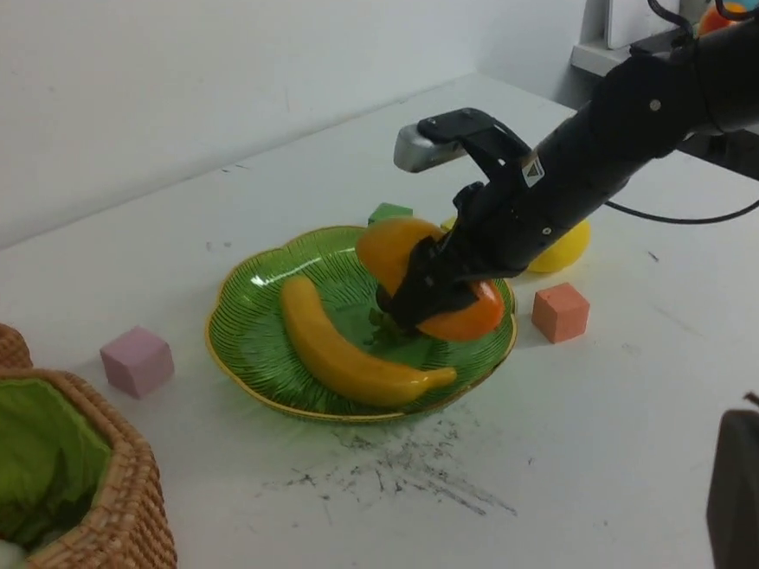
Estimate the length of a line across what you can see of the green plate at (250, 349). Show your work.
Actual span: about 22.8 cm
Edge pixels: (223, 282), (482, 380)
Span in pixels = sqrt((482 - 223)^2 + (380 - 282)^2) = 277 px
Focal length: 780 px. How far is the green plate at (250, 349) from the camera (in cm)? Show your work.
Depth = focal length * actual span / span in pixels = 780 * 22.8 / 277 = 64.2 cm
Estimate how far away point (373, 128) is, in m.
0.979
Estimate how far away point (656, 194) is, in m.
0.894
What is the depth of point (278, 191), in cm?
83.8
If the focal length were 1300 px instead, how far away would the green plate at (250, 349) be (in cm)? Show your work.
Depth = focal length * actual span / span in pixels = 1300 * 22.8 / 277 = 107.0 cm
